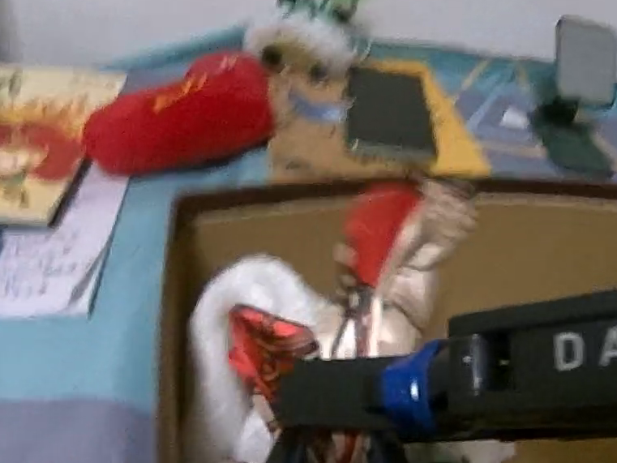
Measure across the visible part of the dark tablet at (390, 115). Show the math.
Real size ≈ 7.6 cm
Opposite edges: (346, 108), (433, 122)
Size in the image = √((433 − 346)² + (122 − 108)²) = 88 px
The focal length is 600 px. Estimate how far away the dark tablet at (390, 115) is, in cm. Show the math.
Depth = focal length × real size ÷ size in the image = 600 × 7.6 ÷ 88 = 51.8 cm
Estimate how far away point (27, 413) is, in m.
0.277
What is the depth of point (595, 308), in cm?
7.9
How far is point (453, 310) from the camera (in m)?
0.310
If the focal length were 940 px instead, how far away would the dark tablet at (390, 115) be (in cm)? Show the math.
Depth = focal length × real size ÷ size in the image = 940 × 7.6 ÷ 88 = 81.2 cm
